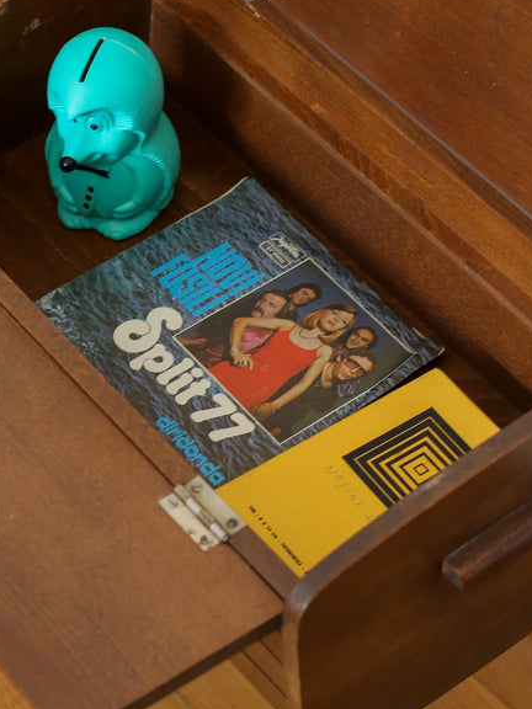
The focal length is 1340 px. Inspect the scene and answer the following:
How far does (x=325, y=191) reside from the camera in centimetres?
112

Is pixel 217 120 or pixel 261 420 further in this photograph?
pixel 217 120

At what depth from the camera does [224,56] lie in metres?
1.13

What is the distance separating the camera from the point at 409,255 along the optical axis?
1.07m

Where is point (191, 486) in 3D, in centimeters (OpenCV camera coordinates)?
(-5, 8, 85)

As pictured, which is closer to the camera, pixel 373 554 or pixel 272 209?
pixel 373 554

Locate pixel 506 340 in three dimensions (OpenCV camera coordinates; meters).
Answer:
(0.18, -0.01, 1.02)

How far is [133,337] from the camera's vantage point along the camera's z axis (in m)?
1.07

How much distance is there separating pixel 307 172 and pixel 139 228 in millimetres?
150

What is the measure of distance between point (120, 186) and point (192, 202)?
9cm

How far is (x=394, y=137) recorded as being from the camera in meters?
1.04

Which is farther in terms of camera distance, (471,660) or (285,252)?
(285,252)

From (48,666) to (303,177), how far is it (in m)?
0.52

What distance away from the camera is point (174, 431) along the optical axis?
1011 mm

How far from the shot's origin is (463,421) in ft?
3.31

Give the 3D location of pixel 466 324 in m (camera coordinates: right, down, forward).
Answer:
(0.16, -0.02, 1.06)

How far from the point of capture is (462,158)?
1.02 meters

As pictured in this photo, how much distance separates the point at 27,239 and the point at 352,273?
28 centimetres

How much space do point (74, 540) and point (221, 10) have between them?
0.51 m

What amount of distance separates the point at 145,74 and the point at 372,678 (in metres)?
0.50

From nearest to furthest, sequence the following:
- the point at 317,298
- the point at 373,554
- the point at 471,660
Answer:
the point at 373,554, the point at 471,660, the point at 317,298

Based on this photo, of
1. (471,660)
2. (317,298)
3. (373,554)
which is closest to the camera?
(373,554)

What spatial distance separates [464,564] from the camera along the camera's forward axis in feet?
2.58
